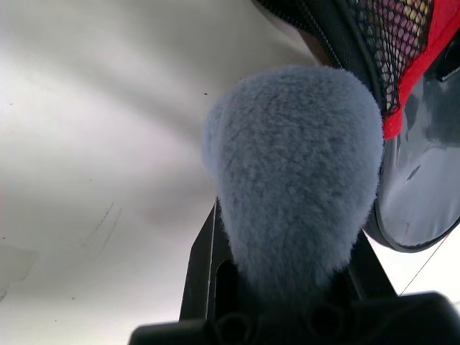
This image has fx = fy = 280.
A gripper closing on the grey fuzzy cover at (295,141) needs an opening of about 0.036 m.
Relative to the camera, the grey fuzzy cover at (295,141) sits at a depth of 0.057 m.
